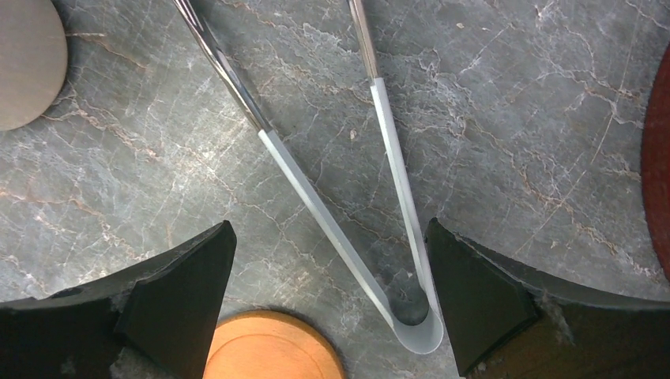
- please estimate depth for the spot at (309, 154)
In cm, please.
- 18 cm.
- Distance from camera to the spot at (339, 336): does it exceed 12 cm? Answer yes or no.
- Yes.
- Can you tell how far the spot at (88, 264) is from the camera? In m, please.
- 0.19 m.
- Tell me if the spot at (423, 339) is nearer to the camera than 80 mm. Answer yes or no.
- No.
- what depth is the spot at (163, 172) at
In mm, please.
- 184 mm.
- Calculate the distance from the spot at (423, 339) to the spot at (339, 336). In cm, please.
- 5 cm.
